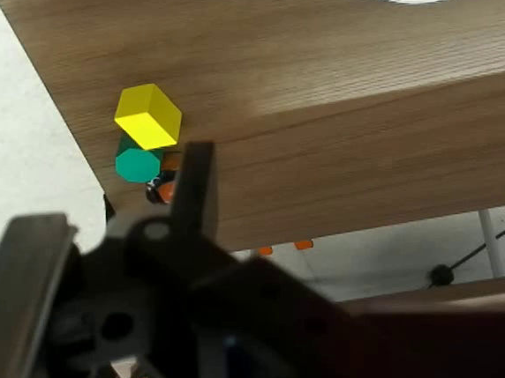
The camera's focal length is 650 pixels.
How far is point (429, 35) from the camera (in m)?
0.508
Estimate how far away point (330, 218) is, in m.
0.625
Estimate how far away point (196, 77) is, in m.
0.532
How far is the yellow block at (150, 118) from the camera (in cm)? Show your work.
Real size ≈ 6.3 cm
Edge pixels: (123, 90), (175, 144)
Size in the image = √((175 − 123)² + (144 − 90)²) = 75 px
Depth = focal length × real size / size in the image = 650 × 6.3 / 75 = 54.6 cm
